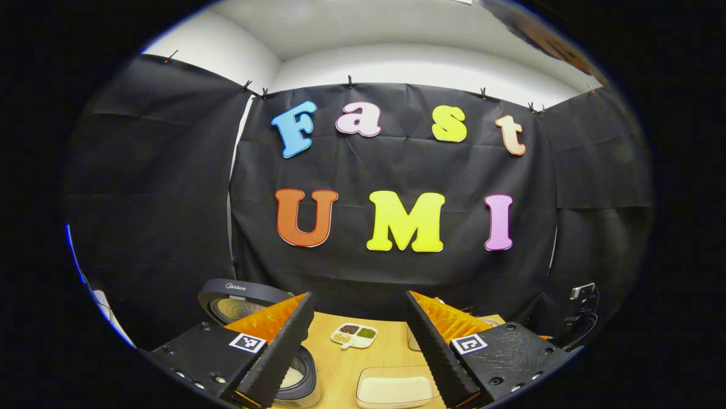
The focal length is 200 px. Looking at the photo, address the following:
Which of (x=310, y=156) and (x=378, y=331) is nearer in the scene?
(x=378, y=331)

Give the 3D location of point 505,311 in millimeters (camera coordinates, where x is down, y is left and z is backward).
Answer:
(540, -638, -573)

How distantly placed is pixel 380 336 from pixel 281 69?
6.324ft

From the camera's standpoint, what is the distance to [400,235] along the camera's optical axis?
806mm

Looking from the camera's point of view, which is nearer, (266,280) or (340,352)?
(340,352)

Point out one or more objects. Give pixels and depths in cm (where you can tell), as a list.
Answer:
- raised lid (235,298): 23.7 cm
- open rice cooker (297,381)
- small divided dish (354,334): 55.4 cm

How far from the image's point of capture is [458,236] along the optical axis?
0.760 m

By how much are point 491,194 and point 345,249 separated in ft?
2.315

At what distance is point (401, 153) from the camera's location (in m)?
0.833

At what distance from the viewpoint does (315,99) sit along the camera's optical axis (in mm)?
902

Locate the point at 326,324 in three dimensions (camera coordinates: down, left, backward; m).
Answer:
(0.533, 0.145, -0.625)

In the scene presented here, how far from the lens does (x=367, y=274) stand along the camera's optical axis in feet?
2.590

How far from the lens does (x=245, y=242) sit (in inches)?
34.17

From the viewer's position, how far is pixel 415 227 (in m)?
0.800

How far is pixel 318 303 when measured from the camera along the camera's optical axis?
0.792 meters

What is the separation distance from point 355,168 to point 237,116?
0.767 metres

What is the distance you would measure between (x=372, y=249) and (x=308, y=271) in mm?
316

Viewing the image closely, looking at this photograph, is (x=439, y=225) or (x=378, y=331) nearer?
(x=378, y=331)
